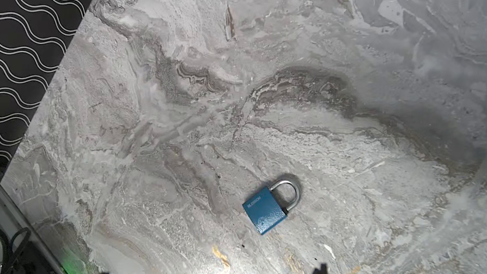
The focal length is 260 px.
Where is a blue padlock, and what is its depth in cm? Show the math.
Location: (262, 208)
Opposite edges: (251, 219), (298, 185)
Apparent size = √((298 − 251)² + (219 − 185)²) = 58 px
Physical size ≈ 6.2 cm
Depth = focal length × physical size ÷ apparent size = 260 × 6.2 ÷ 58 = 27.8 cm
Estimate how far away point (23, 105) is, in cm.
53.6
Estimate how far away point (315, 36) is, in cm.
31.2
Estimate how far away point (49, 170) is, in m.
0.450
